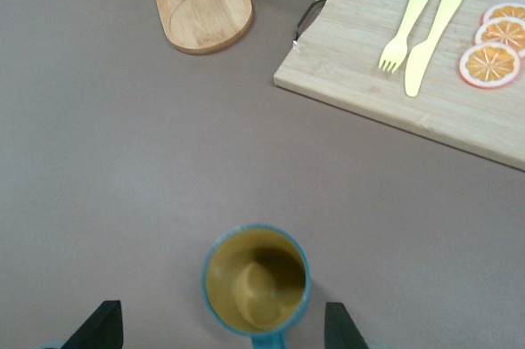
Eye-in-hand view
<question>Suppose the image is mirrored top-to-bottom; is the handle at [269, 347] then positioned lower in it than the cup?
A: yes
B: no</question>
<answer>B</answer>
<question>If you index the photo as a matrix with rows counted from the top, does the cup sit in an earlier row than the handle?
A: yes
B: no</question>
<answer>A</answer>
